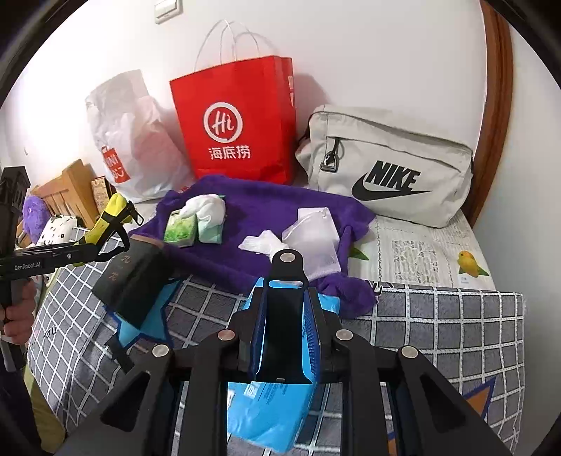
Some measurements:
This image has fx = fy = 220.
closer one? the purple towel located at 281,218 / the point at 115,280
the point at 115,280
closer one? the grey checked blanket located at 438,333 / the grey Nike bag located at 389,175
the grey checked blanket
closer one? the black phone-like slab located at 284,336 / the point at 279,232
the black phone-like slab located at 284,336
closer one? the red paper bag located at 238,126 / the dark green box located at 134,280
the dark green box
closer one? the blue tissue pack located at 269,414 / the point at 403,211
the blue tissue pack located at 269,414
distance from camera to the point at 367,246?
31.7 cm
